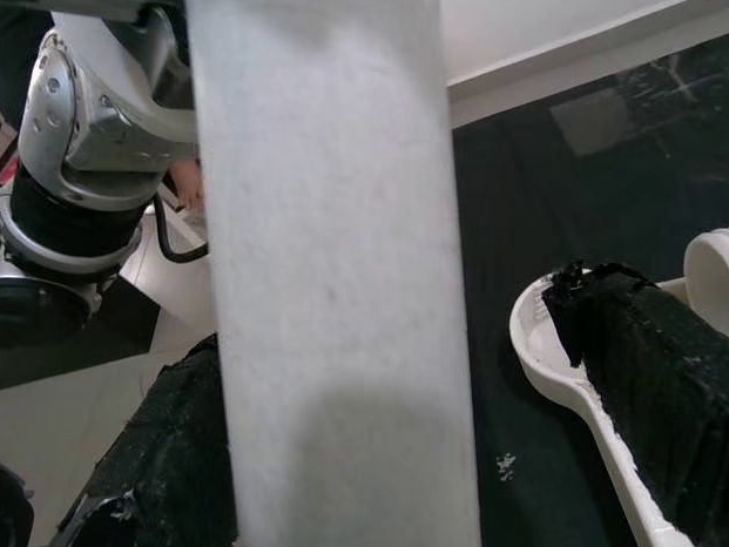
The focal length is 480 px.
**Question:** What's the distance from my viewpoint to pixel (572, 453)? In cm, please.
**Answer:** 32.0 centimeters

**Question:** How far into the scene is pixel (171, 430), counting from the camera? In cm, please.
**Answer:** 6.8 centimeters

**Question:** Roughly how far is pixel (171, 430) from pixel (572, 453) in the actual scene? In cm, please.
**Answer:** 31.7 centimeters

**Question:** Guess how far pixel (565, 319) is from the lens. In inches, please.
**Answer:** 3.7 inches

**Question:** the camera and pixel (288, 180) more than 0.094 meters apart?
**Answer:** nope

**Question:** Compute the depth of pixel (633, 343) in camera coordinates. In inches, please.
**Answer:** 3.0 inches

